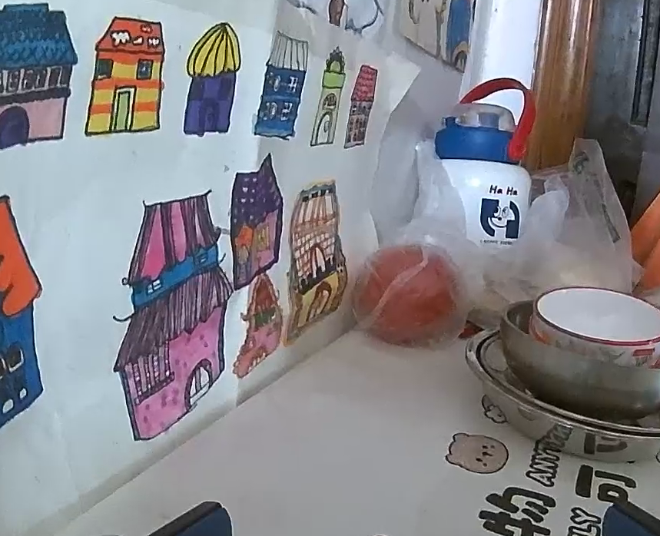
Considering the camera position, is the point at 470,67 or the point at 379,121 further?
the point at 470,67

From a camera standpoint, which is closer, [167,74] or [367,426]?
[167,74]

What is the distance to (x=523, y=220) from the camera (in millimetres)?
520

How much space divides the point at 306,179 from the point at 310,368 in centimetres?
12.3

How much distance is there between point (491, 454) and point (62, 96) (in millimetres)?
264

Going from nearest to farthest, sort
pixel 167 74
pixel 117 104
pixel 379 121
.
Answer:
pixel 117 104, pixel 167 74, pixel 379 121

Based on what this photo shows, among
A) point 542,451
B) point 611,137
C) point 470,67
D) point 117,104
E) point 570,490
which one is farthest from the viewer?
point 611,137

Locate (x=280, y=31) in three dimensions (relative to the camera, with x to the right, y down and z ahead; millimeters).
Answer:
(-30, -132, 301)

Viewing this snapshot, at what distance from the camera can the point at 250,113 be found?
0.285 meters

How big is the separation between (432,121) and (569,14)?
0.968 feet

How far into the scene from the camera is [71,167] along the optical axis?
19.6 centimetres

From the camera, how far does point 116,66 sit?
0.669 ft

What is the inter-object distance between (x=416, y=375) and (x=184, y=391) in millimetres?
164

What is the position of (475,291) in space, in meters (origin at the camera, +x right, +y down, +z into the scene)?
(0.114, 0.017, 0.443)

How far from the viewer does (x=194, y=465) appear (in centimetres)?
26.0

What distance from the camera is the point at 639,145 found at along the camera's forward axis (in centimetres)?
84.9

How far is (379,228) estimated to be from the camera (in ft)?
1.591

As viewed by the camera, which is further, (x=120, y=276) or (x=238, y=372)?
(x=238, y=372)

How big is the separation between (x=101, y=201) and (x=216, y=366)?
124 millimetres

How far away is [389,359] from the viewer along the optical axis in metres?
0.397

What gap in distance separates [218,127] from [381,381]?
0.193 metres

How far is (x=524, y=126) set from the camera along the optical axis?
51.6 centimetres

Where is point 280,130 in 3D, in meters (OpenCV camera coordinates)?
(-0.030, -0.080, 0.325)
